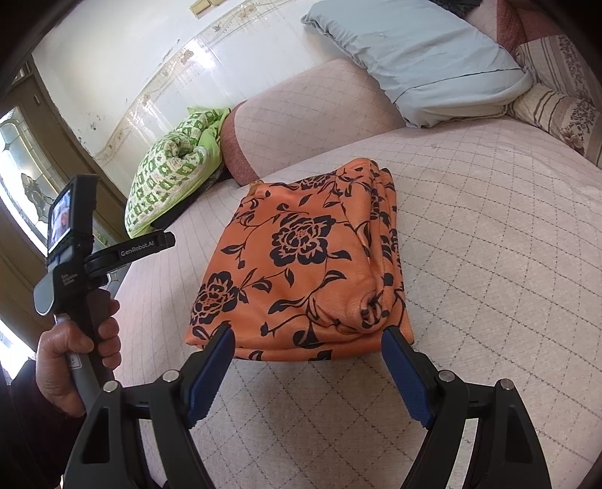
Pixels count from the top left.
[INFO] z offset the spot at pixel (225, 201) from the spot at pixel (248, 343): 398 mm
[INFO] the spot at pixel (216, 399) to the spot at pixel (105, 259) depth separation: 72 mm
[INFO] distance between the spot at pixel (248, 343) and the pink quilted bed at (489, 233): 261 mm
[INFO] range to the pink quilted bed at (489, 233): 182 mm
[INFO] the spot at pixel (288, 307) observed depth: 179 mm
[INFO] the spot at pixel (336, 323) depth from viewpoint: 162 mm
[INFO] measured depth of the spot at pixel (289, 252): 235 mm
